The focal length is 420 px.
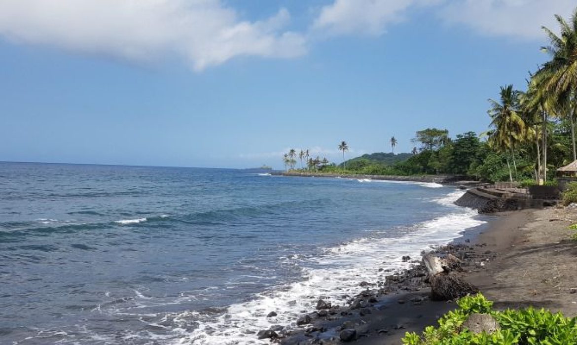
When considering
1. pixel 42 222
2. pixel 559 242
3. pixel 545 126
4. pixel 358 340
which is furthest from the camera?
pixel 545 126

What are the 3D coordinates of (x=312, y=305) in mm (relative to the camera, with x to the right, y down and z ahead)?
(640, 3555, 11133)

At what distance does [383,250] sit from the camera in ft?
63.2

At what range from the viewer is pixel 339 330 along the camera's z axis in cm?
894

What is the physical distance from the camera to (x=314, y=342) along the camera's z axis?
27.0 ft

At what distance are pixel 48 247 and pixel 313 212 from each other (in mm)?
22345

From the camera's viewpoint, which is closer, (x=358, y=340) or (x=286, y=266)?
(x=358, y=340)

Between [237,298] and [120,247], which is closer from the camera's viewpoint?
[237,298]

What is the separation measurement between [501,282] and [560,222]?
12.9 meters

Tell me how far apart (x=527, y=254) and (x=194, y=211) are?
88.1 ft

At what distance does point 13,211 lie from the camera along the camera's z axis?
106 feet

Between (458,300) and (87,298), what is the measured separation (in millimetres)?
10353

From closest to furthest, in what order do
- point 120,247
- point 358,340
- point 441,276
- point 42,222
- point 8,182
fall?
point 358,340
point 441,276
point 120,247
point 42,222
point 8,182

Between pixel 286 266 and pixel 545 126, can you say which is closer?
pixel 286 266

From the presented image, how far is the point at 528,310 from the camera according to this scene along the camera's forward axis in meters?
4.43

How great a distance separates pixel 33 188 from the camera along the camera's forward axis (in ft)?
192

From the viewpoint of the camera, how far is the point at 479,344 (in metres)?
3.85

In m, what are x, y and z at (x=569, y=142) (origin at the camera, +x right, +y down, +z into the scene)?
(35.70, -3.79, 52.91)

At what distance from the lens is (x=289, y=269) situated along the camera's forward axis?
50.7ft

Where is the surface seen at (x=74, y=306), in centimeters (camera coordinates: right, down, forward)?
(-574, 360, 1114)

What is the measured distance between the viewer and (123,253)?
735 inches

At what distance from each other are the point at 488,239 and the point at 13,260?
21234 mm

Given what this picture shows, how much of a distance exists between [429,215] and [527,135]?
25.4 metres
